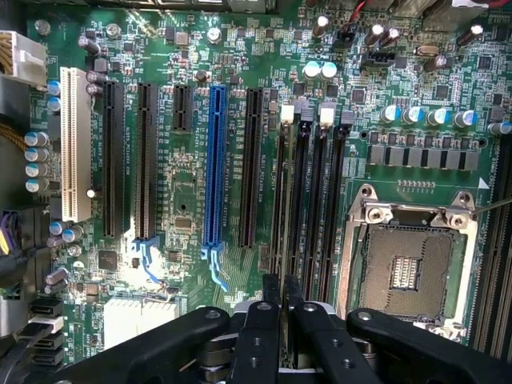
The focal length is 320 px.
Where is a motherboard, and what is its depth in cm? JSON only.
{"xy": [193, 208], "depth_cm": 19.2}
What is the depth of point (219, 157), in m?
0.178
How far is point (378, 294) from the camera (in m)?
0.190
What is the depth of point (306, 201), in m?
0.187
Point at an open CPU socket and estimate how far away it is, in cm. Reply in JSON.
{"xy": [408, 273], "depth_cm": 18.8}
